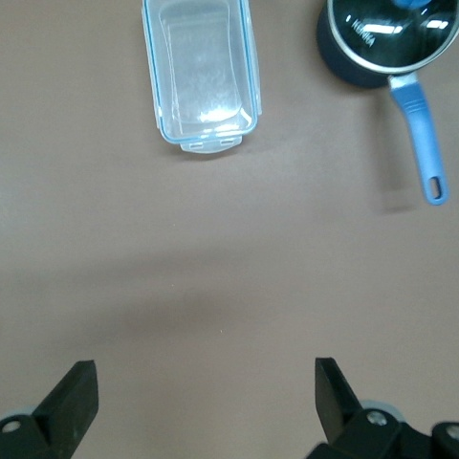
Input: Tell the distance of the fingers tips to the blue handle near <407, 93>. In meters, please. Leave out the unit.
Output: 0.446
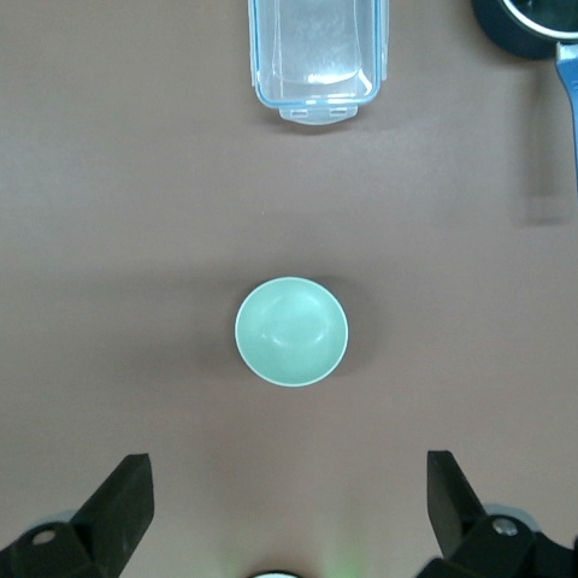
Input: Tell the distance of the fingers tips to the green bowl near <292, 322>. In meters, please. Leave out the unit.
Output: 0.436
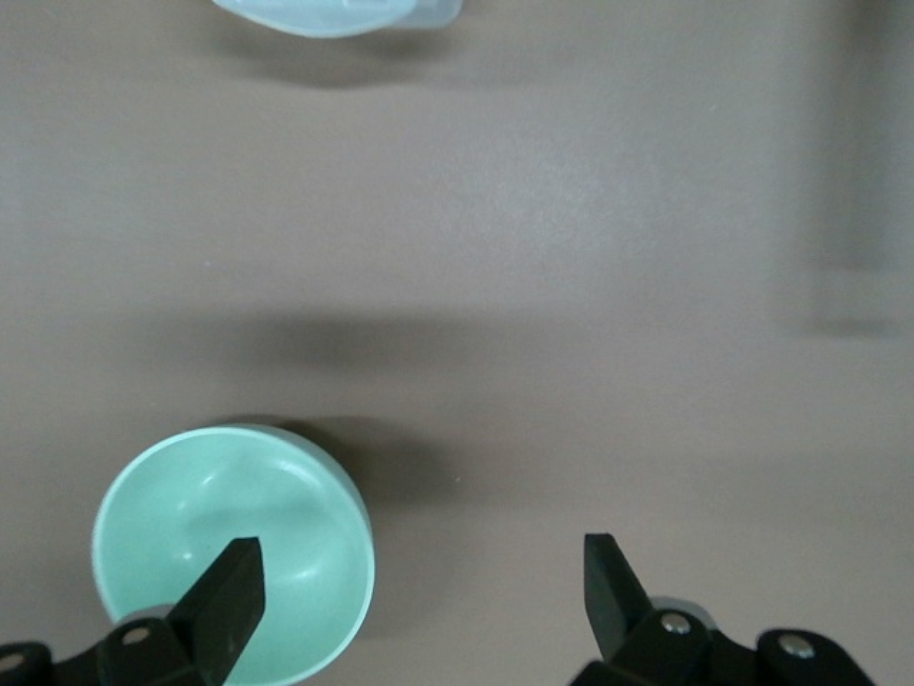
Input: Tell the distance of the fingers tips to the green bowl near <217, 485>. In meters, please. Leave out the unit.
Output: 0.185
